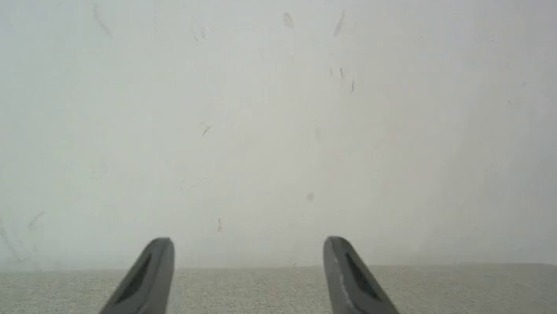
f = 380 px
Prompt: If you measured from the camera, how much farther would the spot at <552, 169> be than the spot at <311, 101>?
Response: 154 mm

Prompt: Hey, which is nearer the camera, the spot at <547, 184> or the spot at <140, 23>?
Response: the spot at <140, 23>

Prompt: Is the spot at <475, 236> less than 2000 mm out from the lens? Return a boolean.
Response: true

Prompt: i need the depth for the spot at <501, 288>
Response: 429 mm

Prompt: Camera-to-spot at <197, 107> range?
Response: 461 mm

